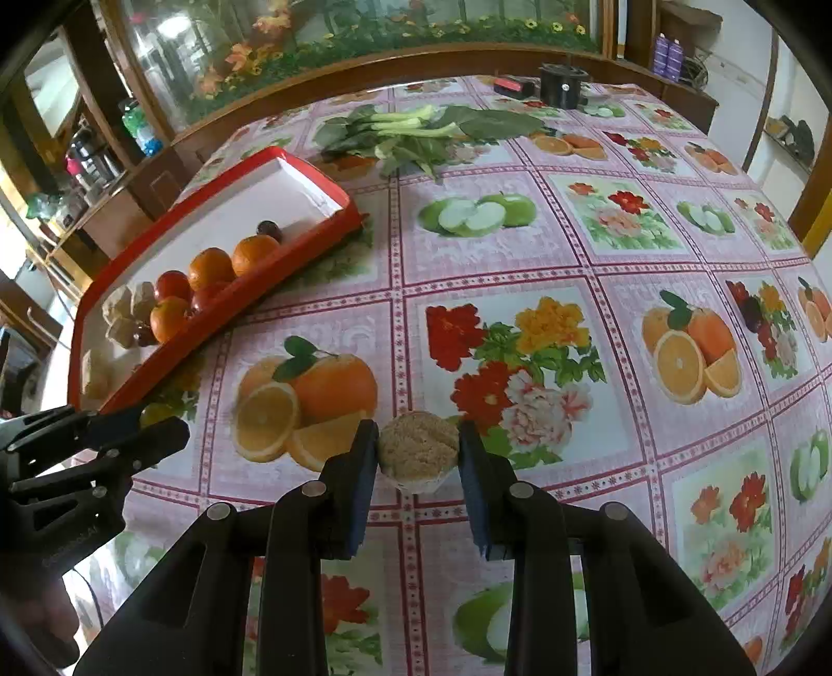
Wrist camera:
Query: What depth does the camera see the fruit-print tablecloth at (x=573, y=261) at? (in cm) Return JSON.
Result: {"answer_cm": 18.0}
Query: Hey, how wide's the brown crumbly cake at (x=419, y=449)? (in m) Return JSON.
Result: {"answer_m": 0.027}
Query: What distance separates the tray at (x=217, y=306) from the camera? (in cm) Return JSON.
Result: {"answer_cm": 16.7}
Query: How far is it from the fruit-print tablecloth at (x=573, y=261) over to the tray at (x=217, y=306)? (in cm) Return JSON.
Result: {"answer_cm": 22.3}
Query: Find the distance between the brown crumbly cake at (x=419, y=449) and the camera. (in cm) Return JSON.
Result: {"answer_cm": 10.3}
